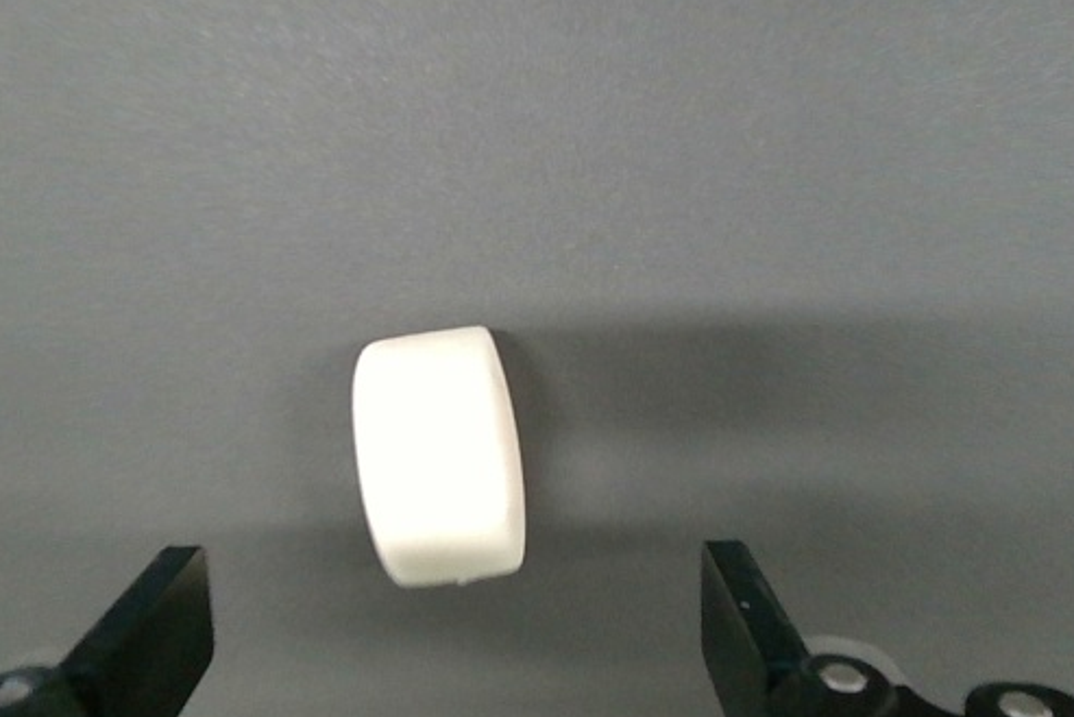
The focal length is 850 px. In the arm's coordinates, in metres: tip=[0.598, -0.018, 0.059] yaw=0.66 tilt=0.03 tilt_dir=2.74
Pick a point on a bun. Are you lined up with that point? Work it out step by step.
Bun: pixel (438, 454)
Spot straight below the gripper: (469, 540)
Offset right in the image ≈ -0.006 m
Offset up in the image ≈ 0.020 m
Image right, in the arm's axes = (cos(yaw), sin(yaw)) = (cos(0.66), sin(0.66)) = (0.790, 0.613)
Image up, in the arm's axes = (-sin(yaw), cos(yaw)) = (-0.613, 0.790)
Move = offset right · image right + offset up · image up = -0.006 · (0.790, 0.613) + 0.020 · (-0.613, 0.790) = (-0.017, 0.012) m
Goal = tip + move = (0.598, -0.018) + (-0.017, 0.012) = (0.581, -0.006) m
Length of the move = √((-0.017)² + 0.012²) = 0.021 m
Lined up (within 0.02 m)? 0.021 ≥ 0.02, so no
